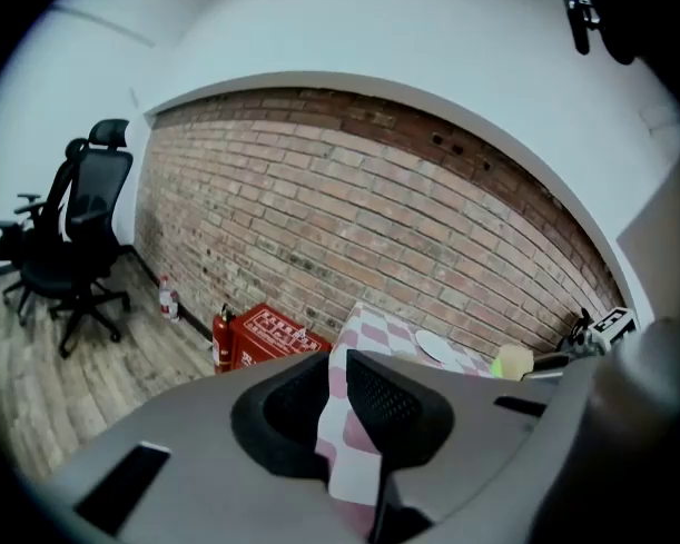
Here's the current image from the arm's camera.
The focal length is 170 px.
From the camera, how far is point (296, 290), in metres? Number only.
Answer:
0.682
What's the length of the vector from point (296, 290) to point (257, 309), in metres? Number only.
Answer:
0.193
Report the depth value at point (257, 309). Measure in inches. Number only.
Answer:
26.5
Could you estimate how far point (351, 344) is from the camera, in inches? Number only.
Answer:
15.0
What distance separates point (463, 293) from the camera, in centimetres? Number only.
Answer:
53.1
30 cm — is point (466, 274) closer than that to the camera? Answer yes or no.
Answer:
no
